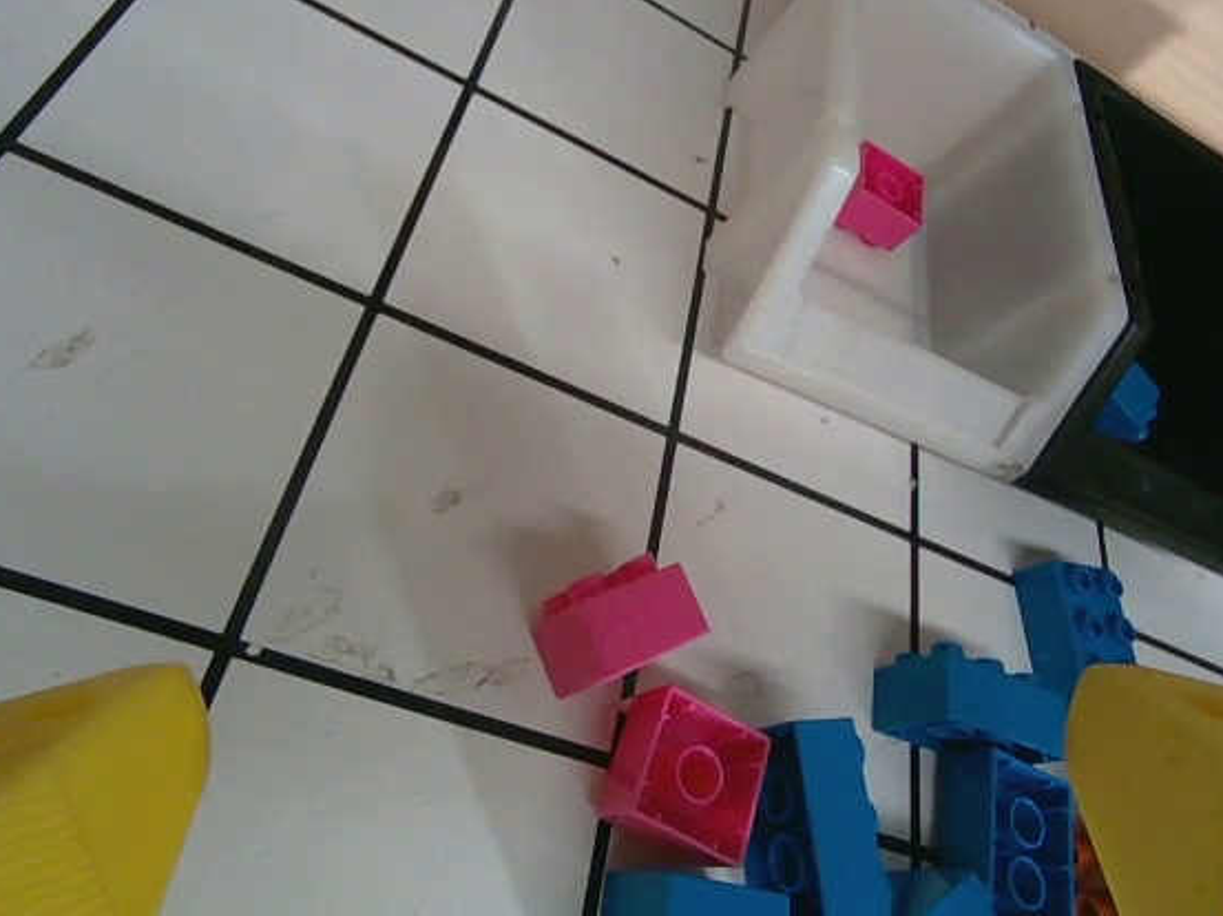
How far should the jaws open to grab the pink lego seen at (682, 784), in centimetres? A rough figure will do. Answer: ~4 centimetres.
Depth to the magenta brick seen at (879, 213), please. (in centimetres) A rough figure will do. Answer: ~35 centimetres.
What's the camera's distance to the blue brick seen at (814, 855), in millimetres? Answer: ~205 millimetres.
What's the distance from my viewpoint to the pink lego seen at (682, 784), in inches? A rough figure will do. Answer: ~8 inches.
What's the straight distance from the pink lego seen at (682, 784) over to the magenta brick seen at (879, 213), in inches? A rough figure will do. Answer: ~9 inches.
